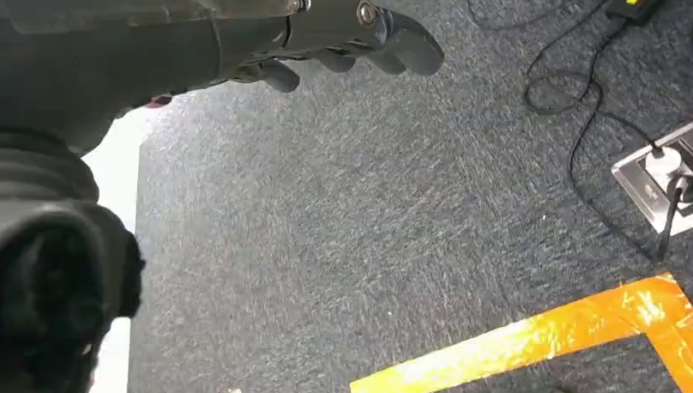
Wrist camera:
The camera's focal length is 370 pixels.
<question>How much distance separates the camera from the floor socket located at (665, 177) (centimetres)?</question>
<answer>Roughly 48 centimetres from the viewpoint.</answer>
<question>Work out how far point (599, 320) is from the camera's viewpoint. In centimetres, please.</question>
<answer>The camera is 50 centimetres from point (599, 320).</answer>
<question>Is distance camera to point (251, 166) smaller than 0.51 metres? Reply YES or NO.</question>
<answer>NO</answer>
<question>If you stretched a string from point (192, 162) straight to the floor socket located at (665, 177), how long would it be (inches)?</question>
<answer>It comes to 62 inches.</answer>
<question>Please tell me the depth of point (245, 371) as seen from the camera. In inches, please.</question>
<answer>I'd estimate 43 inches.</answer>
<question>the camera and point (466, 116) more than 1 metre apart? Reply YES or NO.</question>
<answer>NO</answer>
